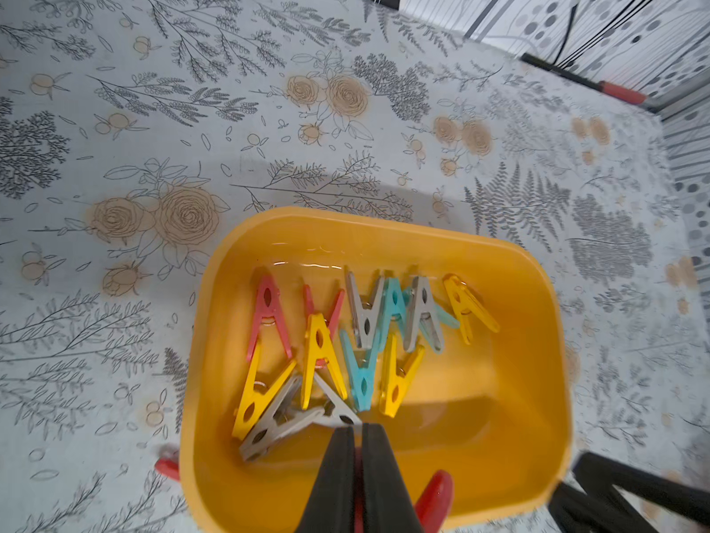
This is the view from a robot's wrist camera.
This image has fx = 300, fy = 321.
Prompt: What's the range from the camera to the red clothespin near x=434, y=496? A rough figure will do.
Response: about 3 inches

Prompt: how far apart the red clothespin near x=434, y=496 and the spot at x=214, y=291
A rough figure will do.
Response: about 5 inches

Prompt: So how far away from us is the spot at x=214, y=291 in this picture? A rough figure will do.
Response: about 6 inches

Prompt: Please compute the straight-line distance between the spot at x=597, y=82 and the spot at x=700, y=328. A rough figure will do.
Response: about 13 inches

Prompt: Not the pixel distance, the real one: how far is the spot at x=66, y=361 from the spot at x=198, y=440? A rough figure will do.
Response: about 4 inches

